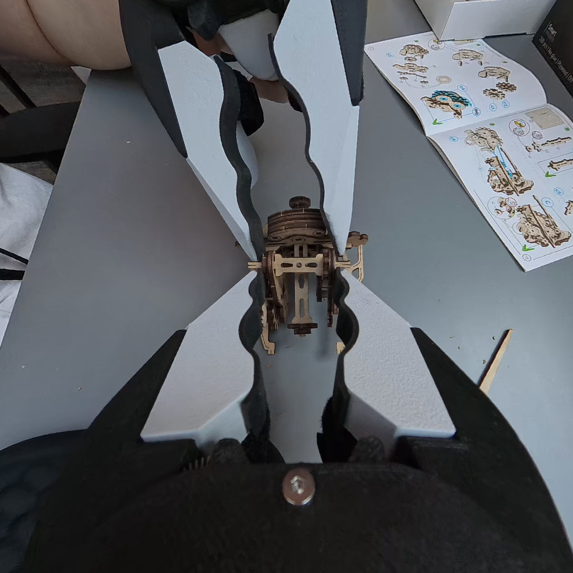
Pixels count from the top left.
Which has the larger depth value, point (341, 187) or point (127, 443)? point (341, 187)
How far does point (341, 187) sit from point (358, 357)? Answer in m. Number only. 0.079
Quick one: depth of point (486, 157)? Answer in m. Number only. 0.245
